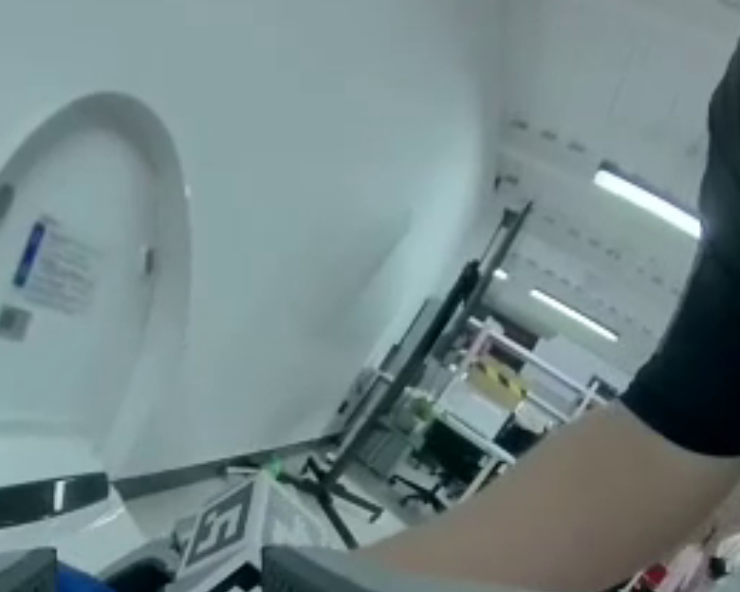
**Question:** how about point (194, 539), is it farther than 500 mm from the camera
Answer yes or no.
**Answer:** no

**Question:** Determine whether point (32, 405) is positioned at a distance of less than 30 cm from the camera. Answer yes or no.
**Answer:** no

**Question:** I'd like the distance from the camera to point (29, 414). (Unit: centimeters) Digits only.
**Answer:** 47.7

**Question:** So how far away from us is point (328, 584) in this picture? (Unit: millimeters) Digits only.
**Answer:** 89

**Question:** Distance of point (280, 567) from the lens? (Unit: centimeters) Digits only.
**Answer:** 10.0

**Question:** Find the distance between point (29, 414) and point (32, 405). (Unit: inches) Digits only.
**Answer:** 0.6

